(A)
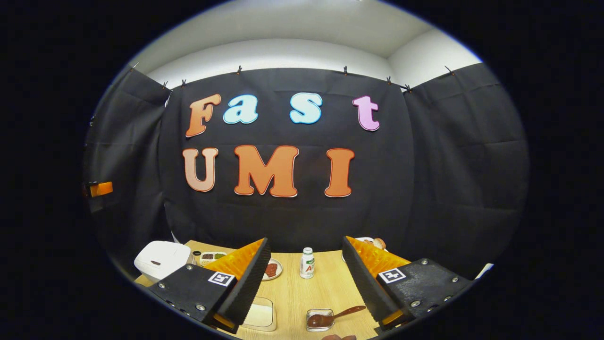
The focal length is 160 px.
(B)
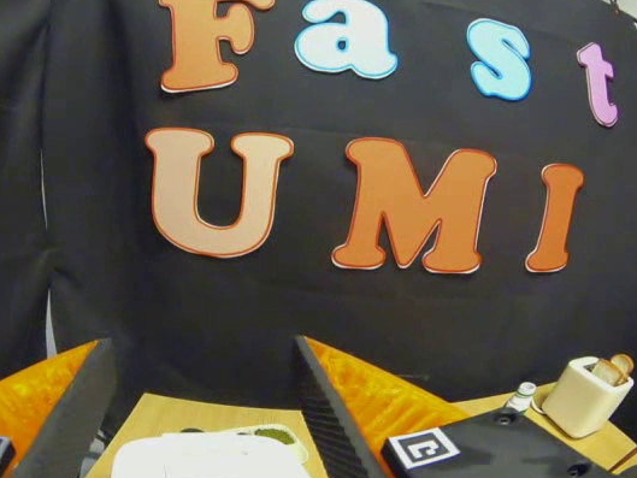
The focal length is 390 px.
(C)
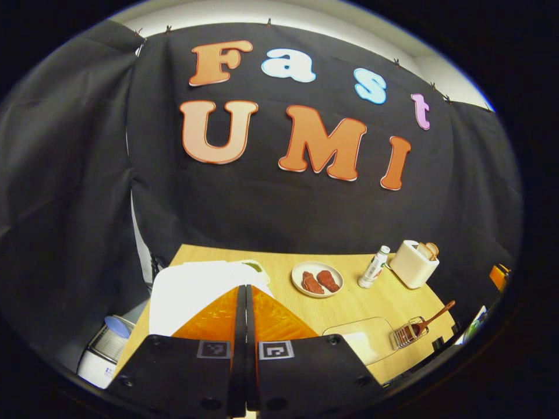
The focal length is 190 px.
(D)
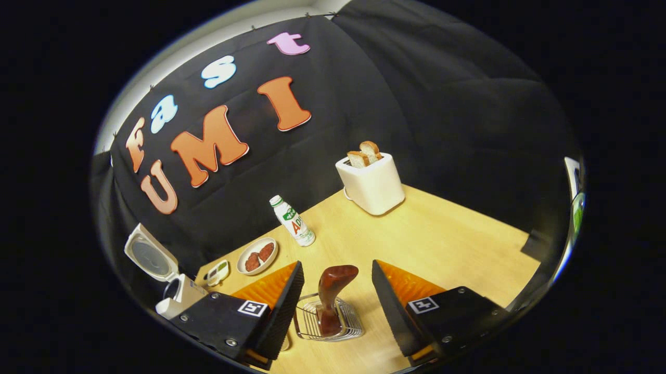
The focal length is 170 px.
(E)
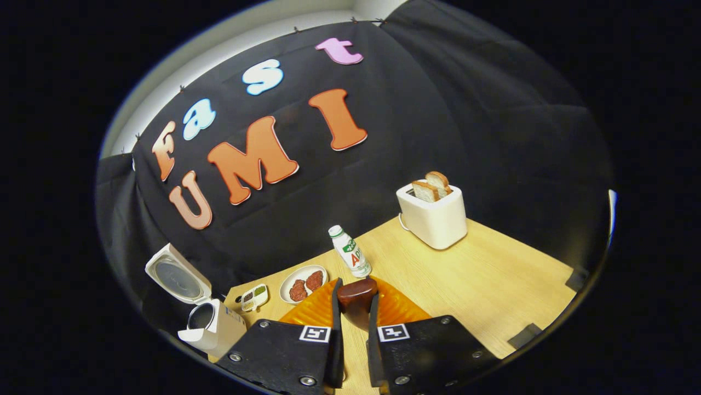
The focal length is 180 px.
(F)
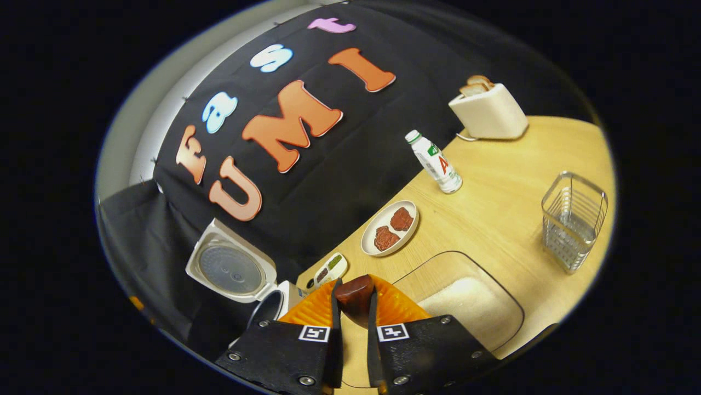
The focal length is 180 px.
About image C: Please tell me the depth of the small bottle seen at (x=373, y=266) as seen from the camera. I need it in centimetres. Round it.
60 centimeters
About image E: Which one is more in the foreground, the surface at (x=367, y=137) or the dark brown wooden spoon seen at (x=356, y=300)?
the dark brown wooden spoon seen at (x=356, y=300)
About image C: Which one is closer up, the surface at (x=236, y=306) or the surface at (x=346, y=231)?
the surface at (x=236, y=306)
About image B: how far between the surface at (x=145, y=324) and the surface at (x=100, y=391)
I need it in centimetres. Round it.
83 centimeters
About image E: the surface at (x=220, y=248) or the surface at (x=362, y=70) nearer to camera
the surface at (x=362, y=70)
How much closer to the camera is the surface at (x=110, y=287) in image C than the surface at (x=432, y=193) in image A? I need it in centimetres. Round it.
17 centimeters
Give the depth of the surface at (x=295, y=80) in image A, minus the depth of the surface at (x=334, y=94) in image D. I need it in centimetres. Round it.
12 centimeters
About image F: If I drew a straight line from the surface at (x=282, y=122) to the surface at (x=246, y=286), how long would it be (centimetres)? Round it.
69 centimeters
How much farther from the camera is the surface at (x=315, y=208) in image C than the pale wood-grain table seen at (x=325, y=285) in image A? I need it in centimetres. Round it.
33 centimeters
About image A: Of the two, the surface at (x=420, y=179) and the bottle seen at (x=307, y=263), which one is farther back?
the surface at (x=420, y=179)
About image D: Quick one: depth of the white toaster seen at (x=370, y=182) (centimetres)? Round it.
39 centimeters
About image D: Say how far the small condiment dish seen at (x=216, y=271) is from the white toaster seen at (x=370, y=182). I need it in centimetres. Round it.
77 centimeters
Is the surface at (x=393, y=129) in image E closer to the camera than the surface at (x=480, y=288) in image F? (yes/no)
no
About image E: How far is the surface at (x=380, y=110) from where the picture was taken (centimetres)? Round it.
67 centimeters
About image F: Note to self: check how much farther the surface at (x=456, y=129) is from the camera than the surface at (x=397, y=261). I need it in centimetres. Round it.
27 centimeters
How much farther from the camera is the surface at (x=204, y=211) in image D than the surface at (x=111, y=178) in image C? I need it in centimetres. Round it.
14 centimeters
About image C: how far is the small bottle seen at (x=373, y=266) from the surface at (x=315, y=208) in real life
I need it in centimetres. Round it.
36 centimeters
